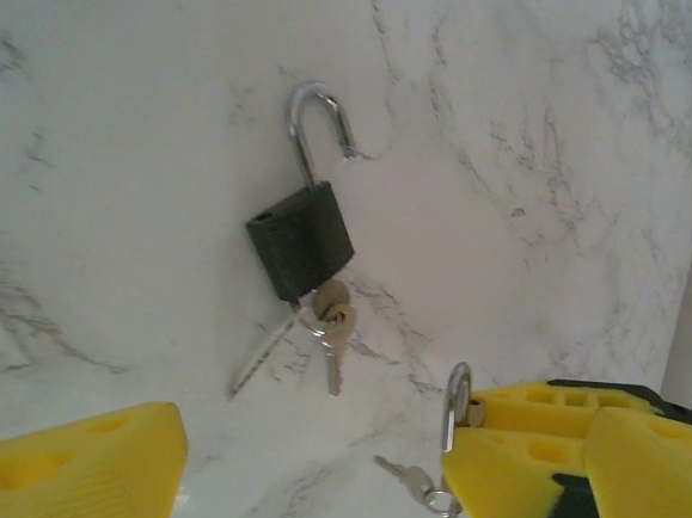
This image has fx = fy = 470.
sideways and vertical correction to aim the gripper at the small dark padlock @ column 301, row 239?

left by 3 centimeters, then up by 1 centimeter

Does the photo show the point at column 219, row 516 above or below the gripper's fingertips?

below

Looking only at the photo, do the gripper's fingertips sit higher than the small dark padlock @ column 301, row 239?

no

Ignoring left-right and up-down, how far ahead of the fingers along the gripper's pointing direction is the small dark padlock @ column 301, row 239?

6 centimeters

